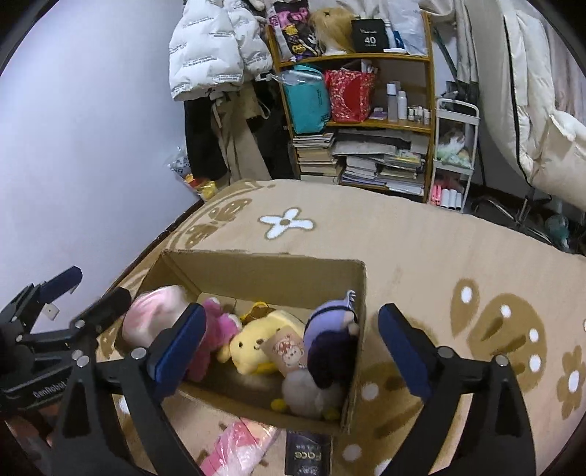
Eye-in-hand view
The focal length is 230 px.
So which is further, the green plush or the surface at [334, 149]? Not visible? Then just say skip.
skip
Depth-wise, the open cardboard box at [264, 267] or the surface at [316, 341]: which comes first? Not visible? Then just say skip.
the surface at [316, 341]
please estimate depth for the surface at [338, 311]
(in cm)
20.0 cm
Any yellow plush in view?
yes
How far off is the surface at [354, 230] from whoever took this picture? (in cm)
38.3 cm
